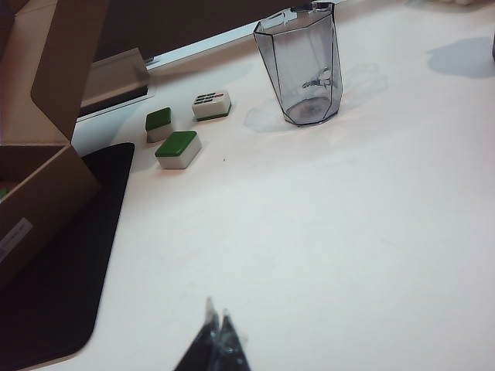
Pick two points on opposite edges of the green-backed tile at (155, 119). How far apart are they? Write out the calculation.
True size ≈ 3.4 cm
Edge pixels: (146, 123), (170, 114)
Size in pixels = √((170 - 146)² + (123 - 114)²) = 26 px
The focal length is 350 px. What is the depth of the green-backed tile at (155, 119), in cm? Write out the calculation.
Depth = focal length · true size / size in pixels = 350 · 3.4 / 26 = 45.8 cm
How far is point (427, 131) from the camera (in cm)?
31.8
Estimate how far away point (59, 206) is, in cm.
34.4
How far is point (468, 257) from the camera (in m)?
0.214
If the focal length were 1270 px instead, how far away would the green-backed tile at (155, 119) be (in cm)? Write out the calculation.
Depth = focal length · true size / size in pixels = 1270 · 3.4 / 26 = 166.1 cm
